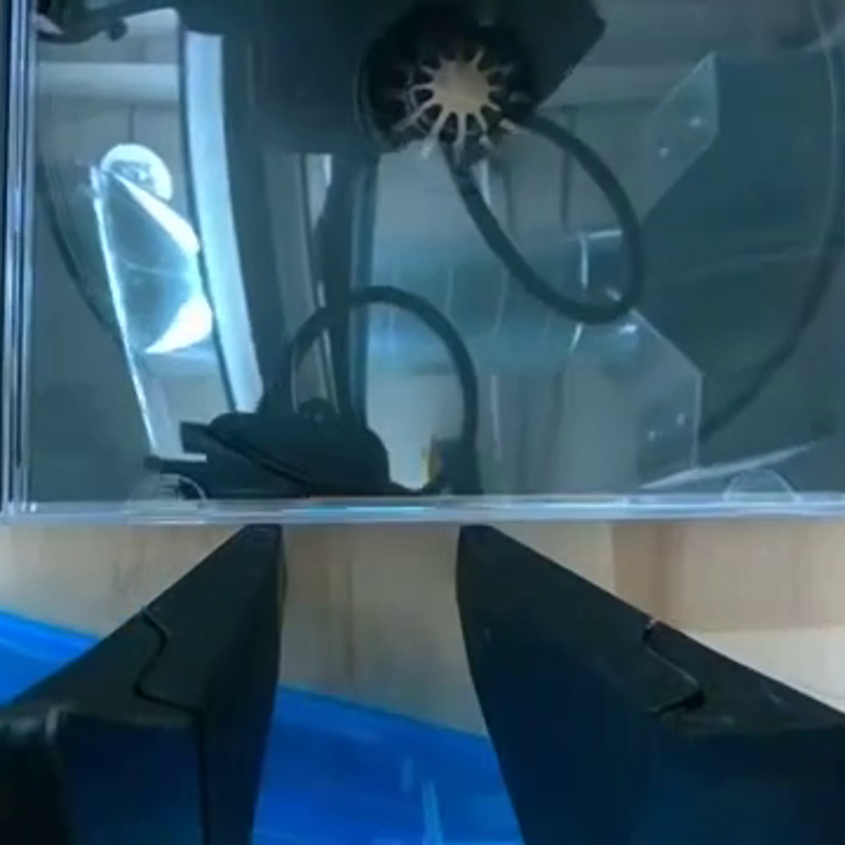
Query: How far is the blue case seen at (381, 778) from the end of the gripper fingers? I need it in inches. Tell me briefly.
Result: The blue case seen at (381, 778) sits 1.2 inches from the gripper's fingertips.
